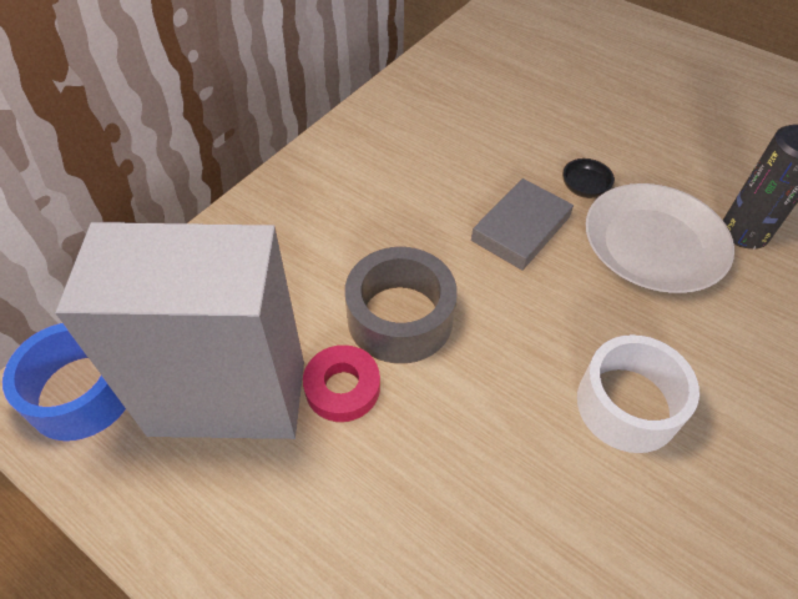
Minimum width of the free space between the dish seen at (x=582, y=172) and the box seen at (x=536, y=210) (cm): 3.0
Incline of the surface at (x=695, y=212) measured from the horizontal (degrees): 34
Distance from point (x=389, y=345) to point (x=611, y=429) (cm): 20.8
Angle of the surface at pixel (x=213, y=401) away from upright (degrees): 0
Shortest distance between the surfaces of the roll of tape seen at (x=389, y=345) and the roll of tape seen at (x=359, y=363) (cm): 0.7
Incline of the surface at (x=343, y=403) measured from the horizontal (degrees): 0
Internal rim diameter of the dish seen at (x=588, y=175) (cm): 5.4
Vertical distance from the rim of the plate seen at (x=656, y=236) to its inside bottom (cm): 1.6
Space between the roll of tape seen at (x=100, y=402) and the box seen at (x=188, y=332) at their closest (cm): 2.3
